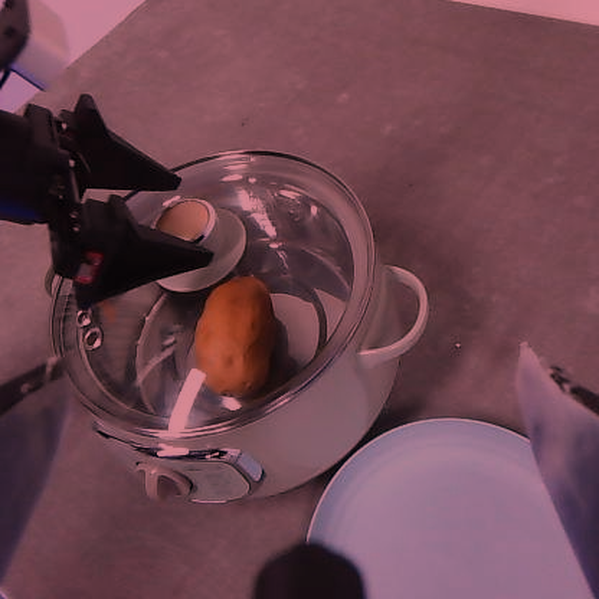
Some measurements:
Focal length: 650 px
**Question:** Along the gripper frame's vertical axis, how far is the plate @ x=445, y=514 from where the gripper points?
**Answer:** You need 26.5 centimeters down.

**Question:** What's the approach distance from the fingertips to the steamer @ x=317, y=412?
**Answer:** Approximately 23.7 centimeters.

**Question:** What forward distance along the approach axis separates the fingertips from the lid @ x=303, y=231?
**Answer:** Around 38.4 centimeters to go.

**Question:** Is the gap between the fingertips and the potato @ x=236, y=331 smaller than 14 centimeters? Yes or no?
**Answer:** no

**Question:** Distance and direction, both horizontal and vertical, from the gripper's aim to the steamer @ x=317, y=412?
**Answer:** About 1.2 centimeters to the right and 17.6 centimeters down.

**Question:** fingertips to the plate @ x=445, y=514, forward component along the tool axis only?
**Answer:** The plate @ x=445, y=514 is 24.3 centimeters ahead.

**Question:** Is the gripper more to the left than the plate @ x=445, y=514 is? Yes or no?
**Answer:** yes

